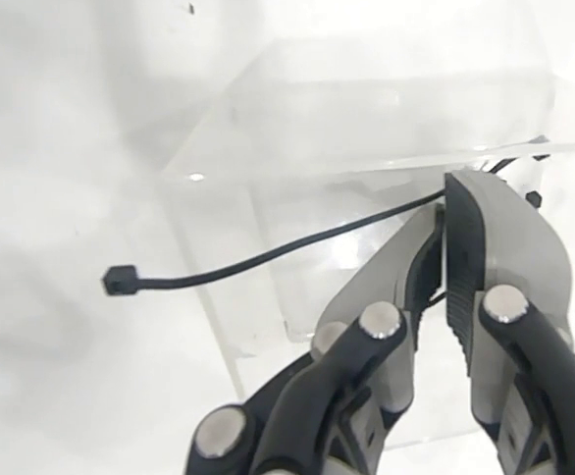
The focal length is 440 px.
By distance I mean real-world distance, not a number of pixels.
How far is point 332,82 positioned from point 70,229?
8.0 cm

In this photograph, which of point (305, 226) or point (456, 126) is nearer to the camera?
point (456, 126)

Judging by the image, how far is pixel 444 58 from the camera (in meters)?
0.102

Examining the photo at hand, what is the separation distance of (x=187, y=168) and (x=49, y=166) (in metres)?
0.030

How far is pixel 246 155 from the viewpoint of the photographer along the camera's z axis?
0.409ft

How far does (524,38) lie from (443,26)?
0.073 feet

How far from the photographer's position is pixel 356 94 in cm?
11.1

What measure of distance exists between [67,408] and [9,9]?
0.428 feet

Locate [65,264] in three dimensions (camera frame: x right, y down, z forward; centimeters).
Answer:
(-5.6, 0.6, 15.1)

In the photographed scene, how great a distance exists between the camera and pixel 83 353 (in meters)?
0.172

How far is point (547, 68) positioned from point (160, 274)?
12.6 centimetres

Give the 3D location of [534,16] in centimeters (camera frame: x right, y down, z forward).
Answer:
(6.0, -5.6, 9.3)

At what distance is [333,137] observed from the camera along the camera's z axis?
0.119 metres

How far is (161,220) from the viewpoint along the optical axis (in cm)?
13.9

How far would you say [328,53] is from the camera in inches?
4.17

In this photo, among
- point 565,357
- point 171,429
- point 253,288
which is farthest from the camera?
point 171,429

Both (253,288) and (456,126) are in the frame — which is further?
(253,288)

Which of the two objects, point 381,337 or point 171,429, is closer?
point 381,337

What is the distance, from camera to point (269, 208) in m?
0.134

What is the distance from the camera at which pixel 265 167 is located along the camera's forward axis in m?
0.126

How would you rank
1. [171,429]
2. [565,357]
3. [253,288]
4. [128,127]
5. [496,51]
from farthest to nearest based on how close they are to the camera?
[171,429] > [253,288] > [128,127] > [496,51] > [565,357]

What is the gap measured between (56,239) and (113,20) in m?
0.063

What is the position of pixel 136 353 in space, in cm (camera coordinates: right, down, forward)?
(-4.4, 3.6, 17.2)
